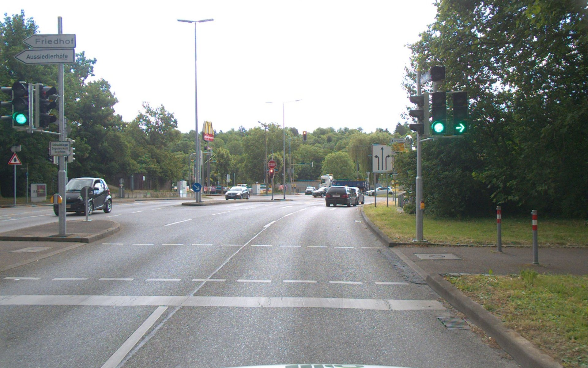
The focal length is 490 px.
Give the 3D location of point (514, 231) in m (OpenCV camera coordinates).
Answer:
(6.19, 1.38, 14.21)

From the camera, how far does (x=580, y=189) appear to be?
1747 cm

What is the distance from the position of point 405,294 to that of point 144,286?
12.2ft

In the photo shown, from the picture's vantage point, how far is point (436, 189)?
1903 cm

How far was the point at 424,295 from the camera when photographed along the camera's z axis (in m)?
6.93

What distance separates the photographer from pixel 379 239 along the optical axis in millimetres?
13725

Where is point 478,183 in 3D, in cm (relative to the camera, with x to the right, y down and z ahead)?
(687, 8, 1888)

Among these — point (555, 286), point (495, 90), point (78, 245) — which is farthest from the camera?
point (495, 90)

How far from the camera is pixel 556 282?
21.7 ft

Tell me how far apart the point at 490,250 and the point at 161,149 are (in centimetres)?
5094

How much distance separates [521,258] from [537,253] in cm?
89

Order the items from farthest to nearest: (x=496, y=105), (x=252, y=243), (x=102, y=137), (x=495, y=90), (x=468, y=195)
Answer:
(x=102, y=137) > (x=495, y=90) > (x=468, y=195) > (x=496, y=105) > (x=252, y=243)

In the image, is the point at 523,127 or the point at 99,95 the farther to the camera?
the point at 99,95

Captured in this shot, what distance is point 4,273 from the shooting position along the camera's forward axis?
26.0 feet

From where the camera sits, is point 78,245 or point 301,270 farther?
point 78,245

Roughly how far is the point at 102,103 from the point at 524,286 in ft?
149

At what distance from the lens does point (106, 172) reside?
47.1 metres

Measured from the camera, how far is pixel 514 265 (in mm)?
8891

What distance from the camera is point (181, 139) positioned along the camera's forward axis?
59293 millimetres

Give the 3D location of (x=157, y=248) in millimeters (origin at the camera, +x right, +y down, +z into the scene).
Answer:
(-3172, 1430, 11080)

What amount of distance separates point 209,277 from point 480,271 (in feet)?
14.9

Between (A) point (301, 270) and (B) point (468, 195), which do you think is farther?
(B) point (468, 195)

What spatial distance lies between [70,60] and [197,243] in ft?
16.9
